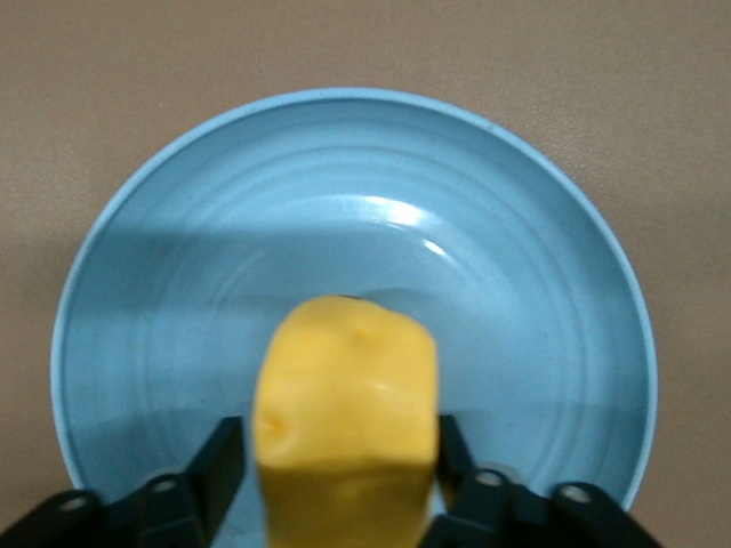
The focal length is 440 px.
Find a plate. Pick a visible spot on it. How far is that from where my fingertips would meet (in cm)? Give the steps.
Where the fingertips would meet: pixel (339, 436), depth ≈ 16.4 cm
Plate: pixel (394, 199), depth ≈ 14.9 cm
Forward = object depth - fingertip depth = 14.9 - 16.4 = -1.5 cm
Right of the fingertips ≈ 2.0 cm
Down from the fingertips ≈ -8.6 cm
Total distance = sqrt(forward^2 + right^2 + down^2) = sqrt((-1.5)^2 + 2.0^2 + (-8.6)^2) = 9.0 cm
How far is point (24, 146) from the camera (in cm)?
16.1
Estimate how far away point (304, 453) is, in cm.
11.5
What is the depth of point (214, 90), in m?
0.156
